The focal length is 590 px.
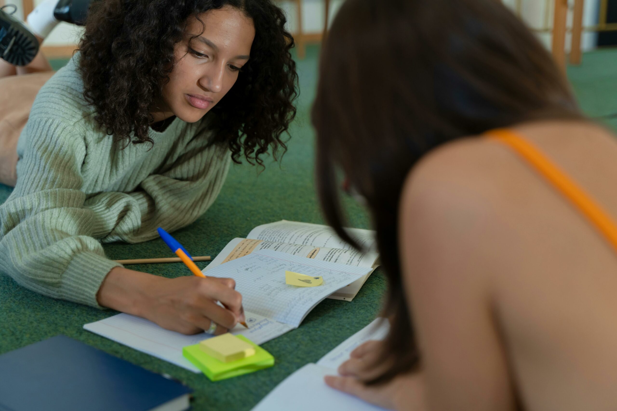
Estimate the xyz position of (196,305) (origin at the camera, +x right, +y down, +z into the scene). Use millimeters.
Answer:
(-158, 141, 832)

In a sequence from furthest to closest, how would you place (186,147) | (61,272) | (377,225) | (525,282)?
(186,147) → (61,272) → (377,225) → (525,282)

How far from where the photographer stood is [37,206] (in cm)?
109

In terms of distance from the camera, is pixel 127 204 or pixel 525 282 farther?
pixel 127 204

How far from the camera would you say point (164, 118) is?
139 centimetres

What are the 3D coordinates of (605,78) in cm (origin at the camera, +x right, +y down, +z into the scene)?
(190, -81, 375)

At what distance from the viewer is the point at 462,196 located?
0.46m

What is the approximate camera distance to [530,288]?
47 centimetres

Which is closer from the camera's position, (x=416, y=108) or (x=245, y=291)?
(x=416, y=108)

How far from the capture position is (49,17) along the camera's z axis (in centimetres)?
199

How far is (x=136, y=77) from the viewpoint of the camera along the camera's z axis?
1.22 metres

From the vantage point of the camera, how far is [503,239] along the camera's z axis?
1.52 feet

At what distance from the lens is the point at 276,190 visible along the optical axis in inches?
71.0

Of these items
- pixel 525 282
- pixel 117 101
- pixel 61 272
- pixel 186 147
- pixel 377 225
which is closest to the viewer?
pixel 525 282

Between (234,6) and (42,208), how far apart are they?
0.56 metres

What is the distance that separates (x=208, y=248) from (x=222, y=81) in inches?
14.6

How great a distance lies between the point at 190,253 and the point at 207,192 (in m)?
0.30

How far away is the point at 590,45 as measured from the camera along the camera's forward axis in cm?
566

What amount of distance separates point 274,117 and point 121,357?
0.82 metres

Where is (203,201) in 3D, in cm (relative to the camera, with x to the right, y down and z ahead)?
(-28, -1, 154)

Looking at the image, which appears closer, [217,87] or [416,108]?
[416,108]

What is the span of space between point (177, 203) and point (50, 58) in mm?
4172

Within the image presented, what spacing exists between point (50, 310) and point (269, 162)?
124 cm
